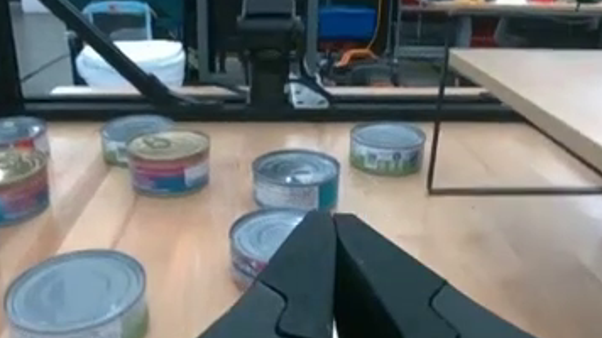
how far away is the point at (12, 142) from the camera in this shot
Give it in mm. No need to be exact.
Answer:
580 mm
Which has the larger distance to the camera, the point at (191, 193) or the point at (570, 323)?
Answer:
the point at (191, 193)
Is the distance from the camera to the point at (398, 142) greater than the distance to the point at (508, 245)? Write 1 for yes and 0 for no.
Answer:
1
